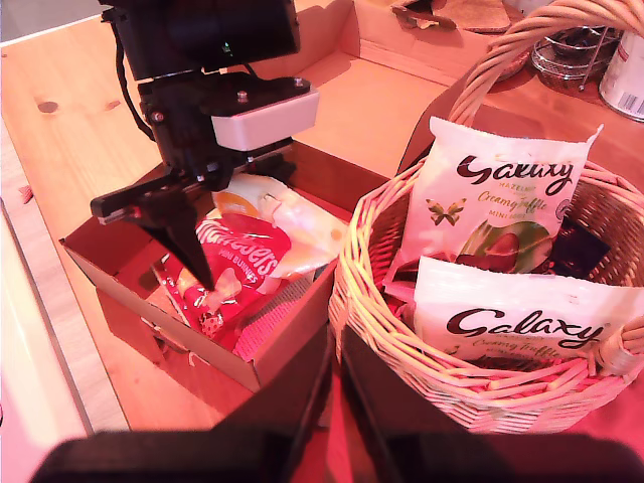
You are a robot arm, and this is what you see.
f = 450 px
Query: Need to know if the bag at (236, 262) is further from the camera than the point at (28, 244). Answer in JSON.
Result: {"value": false}
Query: Figure out whether the point at (454, 219) or the point at (349, 93) is nearer the camera. Answer in JSON.
Result: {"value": "point at (454, 219)"}
Query: what depth is the point at (89, 225) at
(Unit: cm) Answer in JSON.
Result: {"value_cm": 37}
Query: The point at (28, 244) is how far from the bag at (236, 262), in cm? Answer in JSON.
Result: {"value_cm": 24}
Query: Is it the point at (561, 258) or the point at (304, 168) that's farther from the camera? Answer in JSON.
Result: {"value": "point at (304, 168)"}
